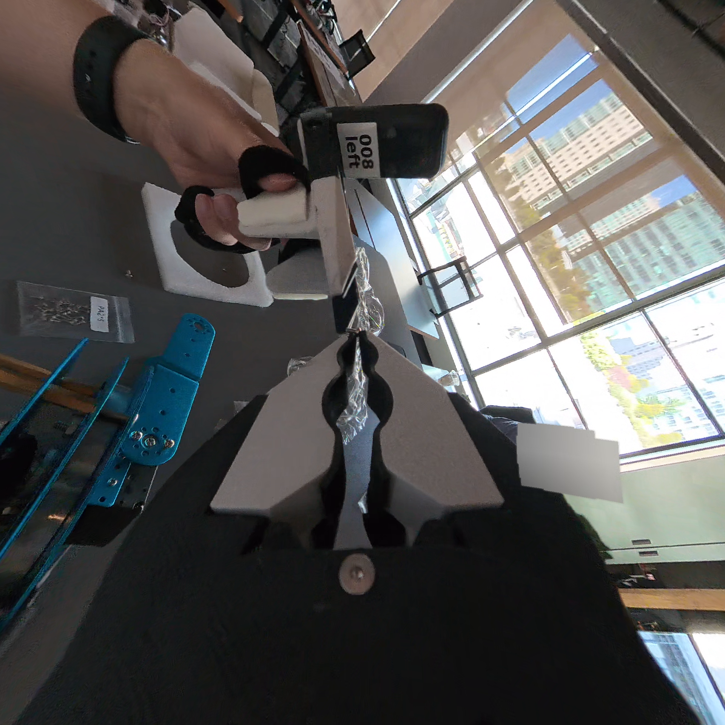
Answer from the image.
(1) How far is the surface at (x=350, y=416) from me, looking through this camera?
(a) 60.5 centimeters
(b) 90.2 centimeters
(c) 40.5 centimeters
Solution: (c)
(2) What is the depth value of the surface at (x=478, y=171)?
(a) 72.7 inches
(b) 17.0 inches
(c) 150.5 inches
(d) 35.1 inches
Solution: (c)
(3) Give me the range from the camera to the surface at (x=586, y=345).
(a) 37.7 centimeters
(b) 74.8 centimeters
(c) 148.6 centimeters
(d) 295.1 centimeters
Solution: (d)
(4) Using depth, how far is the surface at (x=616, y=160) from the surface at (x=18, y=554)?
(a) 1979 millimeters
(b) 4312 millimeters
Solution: (b)
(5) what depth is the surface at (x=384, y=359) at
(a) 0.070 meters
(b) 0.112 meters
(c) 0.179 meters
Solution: (b)
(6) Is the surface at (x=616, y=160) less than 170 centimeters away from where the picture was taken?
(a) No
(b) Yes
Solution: (a)
